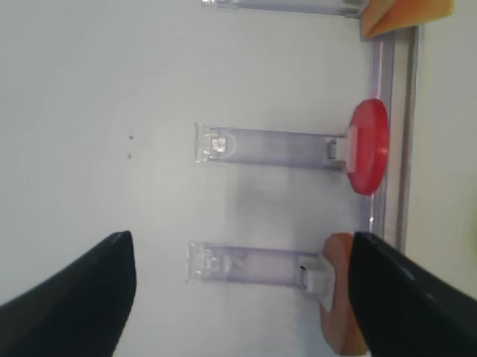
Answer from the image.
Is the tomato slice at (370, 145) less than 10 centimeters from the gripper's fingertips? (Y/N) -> N
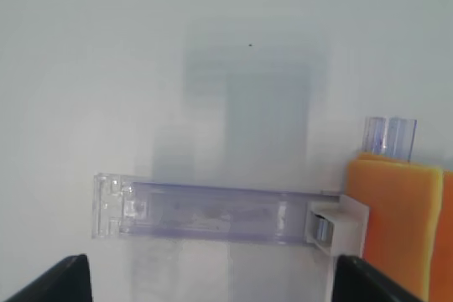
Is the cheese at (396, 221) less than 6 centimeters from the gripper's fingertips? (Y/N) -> N
